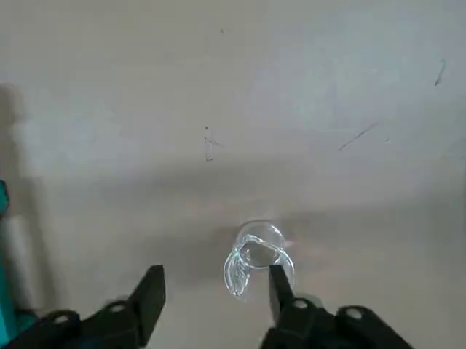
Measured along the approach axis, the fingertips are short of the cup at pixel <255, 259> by 9.7 centimeters.
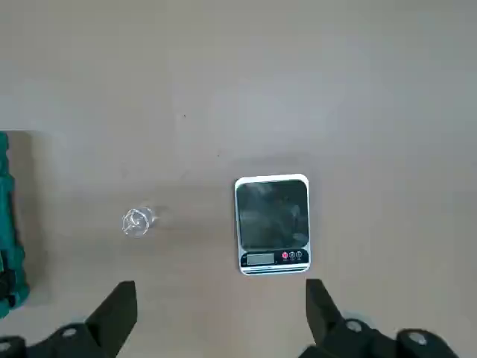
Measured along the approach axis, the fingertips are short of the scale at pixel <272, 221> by 41.7 centimeters.
